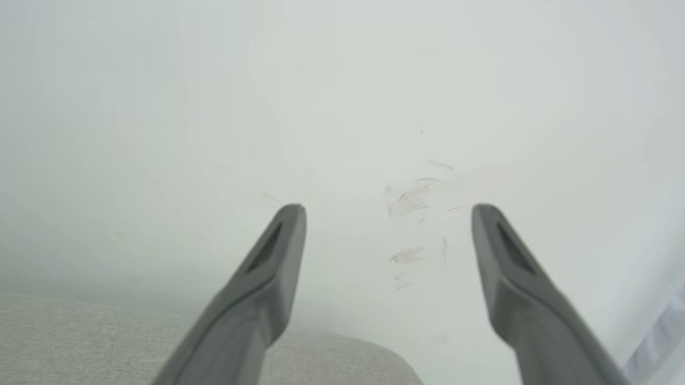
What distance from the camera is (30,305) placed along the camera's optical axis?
0.374 m

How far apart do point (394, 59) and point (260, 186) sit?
0.737 ft

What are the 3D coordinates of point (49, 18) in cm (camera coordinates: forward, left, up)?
(44.9, 30.0, 17.9)

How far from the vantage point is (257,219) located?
55.3 cm

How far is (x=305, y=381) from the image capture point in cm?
37.3

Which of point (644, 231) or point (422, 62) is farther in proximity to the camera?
point (644, 231)

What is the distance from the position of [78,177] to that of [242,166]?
18.9cm

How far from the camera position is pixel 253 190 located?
0.538m

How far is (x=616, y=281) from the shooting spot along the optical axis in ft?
2.091

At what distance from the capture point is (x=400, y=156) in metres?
0.531

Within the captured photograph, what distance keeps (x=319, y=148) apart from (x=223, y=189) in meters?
0.131

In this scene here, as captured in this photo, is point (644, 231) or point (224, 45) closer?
point (224, 45)

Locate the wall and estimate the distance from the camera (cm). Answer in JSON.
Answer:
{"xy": [179, 62], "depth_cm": 47.3}

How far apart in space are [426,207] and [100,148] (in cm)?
40.3

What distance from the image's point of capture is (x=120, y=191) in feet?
1.730

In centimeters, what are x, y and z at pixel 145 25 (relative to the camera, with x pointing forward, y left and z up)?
(45.7, 20.6, 17.7)

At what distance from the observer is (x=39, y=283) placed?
0.566 metres

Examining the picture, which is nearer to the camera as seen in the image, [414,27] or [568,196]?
[414,27]
